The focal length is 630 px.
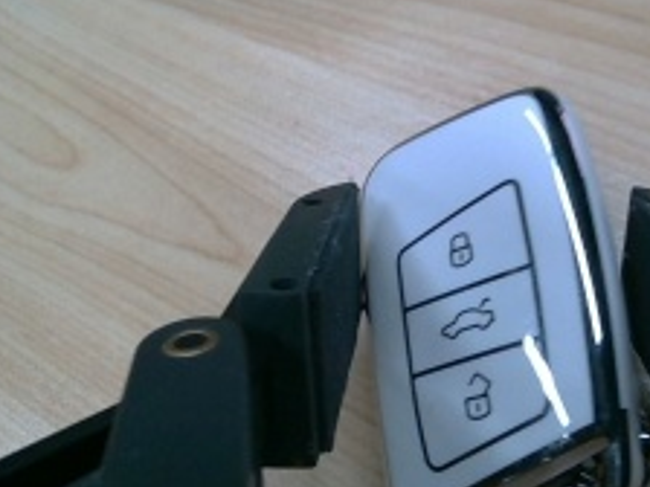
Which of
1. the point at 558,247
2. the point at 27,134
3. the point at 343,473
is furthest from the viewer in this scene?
the point at 27,134

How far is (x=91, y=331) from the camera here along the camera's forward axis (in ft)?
0.431

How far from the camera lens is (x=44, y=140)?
0.514 ft

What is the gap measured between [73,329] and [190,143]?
45 millimetres

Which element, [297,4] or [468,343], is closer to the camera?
[468,343]

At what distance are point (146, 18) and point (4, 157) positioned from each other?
0.157 feet

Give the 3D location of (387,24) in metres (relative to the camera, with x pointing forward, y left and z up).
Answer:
(0.151, -0.015, 0.053)

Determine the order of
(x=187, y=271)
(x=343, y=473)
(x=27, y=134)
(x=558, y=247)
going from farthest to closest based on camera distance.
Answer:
1. (x=27, y=134)
2. (x=187, y=271)
3. (x=343, y=473)
4. (x=558, y=247)

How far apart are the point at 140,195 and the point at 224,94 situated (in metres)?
0.030

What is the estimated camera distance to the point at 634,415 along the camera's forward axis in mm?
71

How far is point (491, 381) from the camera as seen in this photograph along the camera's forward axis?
0.086m

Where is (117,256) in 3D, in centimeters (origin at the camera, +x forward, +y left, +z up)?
(13.8, 4.1, -0.2)

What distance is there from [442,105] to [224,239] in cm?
5.4

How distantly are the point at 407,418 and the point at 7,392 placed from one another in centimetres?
7.8

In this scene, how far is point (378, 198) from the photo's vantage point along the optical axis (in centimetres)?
9.5

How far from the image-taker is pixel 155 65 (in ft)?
0.527

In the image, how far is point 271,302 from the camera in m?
0.071

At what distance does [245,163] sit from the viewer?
5.56 inches

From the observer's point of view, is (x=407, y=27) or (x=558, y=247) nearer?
(x=558, y=247)

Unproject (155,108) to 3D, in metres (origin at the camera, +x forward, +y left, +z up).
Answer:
(0.154, 0.038, 0.031)

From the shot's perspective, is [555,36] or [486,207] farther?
[555,36]

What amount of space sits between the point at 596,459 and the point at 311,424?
3.9 centimetres

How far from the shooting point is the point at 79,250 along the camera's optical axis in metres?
0.140
